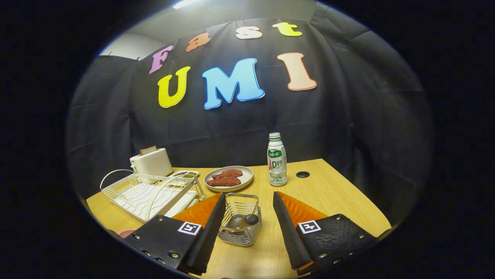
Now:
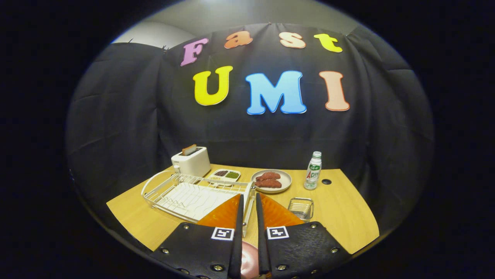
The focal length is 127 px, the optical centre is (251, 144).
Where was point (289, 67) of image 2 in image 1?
[244, 56]
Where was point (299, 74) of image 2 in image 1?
[254, 60]
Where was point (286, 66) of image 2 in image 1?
[241, 56]
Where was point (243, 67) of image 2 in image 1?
[201, 65]
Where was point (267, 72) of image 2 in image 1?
[222, 65]
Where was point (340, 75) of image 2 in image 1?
[300, 55]
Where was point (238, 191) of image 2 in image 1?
[186, 191]
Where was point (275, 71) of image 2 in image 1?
[230, 62]
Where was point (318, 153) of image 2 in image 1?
[275, 133]
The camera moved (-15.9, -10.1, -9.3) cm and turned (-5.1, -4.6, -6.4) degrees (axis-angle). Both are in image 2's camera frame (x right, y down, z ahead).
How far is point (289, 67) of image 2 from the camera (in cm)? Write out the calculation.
In image 1: (244, 56)
Lens distortion: too large to triangulate
Depth by eye ≈ 60.3 cm
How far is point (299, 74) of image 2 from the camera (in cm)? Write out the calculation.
In image 1: (254, 60)
Lens distortion: too large to triangulate
Depth by eye ≈ 59.9 cm
